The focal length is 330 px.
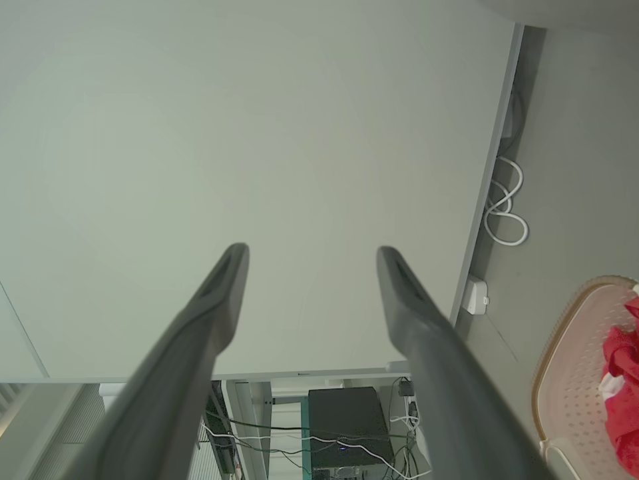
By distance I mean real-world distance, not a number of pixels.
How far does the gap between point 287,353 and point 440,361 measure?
0.937 m

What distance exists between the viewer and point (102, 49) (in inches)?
21.88

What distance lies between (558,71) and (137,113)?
0.801 metres

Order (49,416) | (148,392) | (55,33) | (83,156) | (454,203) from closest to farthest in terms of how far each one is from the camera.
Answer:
(148,392)
(55,33)
(83,156)
(454,203)
(49,416)

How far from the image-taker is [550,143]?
2.063ft

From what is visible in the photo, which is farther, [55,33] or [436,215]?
[436,215]

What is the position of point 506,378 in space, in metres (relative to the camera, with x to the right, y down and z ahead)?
(0.466, 0.344, 0.805)

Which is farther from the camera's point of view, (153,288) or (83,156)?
(153,288)

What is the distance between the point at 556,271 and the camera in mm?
631

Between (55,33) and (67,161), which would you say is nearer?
(55,33)

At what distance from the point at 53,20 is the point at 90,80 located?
0.346 feet

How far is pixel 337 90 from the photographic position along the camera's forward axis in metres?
0.624

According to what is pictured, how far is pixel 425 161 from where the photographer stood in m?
0.705

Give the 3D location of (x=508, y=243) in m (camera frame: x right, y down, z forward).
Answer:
(0.444, 0.008, 0.767)

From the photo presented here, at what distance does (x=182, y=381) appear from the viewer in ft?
0.216

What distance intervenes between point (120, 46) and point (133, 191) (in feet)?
0.896

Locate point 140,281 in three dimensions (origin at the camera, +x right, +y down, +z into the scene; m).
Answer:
(-0.441, 0.102, 0.792)

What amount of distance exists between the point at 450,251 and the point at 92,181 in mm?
829

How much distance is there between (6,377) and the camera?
0.884 metres

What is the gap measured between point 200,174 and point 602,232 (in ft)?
2.439

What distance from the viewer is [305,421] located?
193.1cm

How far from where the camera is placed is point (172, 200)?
27.58 inches

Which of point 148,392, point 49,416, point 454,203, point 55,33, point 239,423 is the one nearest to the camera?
point 148,392
